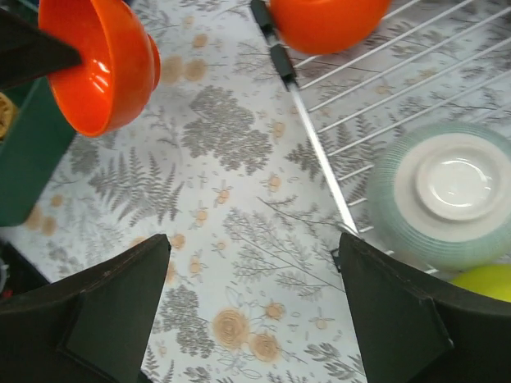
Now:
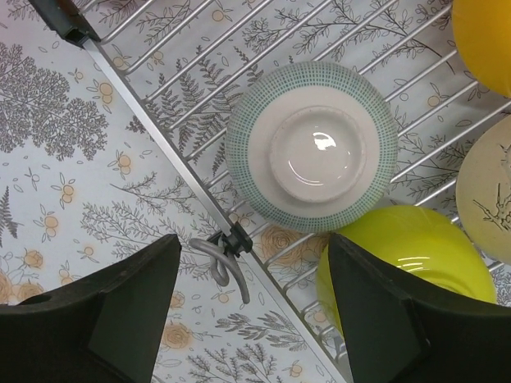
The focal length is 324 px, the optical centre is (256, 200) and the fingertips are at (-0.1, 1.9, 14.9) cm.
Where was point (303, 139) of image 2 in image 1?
[446, 169]
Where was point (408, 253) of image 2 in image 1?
out of view
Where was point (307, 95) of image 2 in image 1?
[458, 137]
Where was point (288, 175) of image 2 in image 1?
[430, 194]
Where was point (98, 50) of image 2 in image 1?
[297, 92]
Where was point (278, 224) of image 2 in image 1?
[405, 244]
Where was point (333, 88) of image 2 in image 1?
[480, 137]
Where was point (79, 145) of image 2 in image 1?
[245, 163]
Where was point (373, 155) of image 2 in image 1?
out of view
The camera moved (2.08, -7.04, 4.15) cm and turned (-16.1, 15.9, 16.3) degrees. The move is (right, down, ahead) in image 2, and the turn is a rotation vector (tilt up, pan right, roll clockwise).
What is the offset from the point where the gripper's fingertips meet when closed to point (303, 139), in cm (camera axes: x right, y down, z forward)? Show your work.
In image 1: (446, 169)
Lens distortion: small
Without the rotation = (446, 169) rotated by (16.1, -15.9, -16.3) degrees = (323, 42)
Disparity in y = 42 − 139 = -97 px
Pixels from centre = 42 − 200 = -158 px
Depth = (focal length × move down − pixels from centre × move ahead) / disparity = (324 × (-7.04) − (-158) × 4.15) / (-97) = (-2280.96 − (-655.7)) / (-97) = -1625.26 / (-97) = 16.8 cm
Right of the camera = (x − centre x) × depth / focal length = (303 − 256) × 16.8 / 324 = 2.4 cm
Down from the camera = (y − centre y) × depth / focal length = (139 − 200) × 16.8 / 324 = -3.2 cm
Offset = (right, down, depth) − fingertips = (2.4, -3.2, 16.8) − (-0.1, 1.9, 14.9) = (2.5, -5.1, 1.9) cm
Between the fingers? no
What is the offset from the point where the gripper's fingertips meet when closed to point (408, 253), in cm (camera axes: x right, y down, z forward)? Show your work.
In image 1: out of view, so can't triangulate
Estimated depth ≈ 18.0 cm
Right of the camera = (x − centre x) × depth / focal length = (408 − 256) × 18.0 / 324 = 8.4 cm
Down from the camera = (y − centre y) × depth / focal length = (253 − 200) × 18.0 / 324 = 2.9 cm
Offset = (right, down, depth) − fingertips = (8.4, 2.9, 18.0) − (-0.1, 1.9, 14.9) = (8.5, 1.0, 3.1) cm
Between the fingers? no
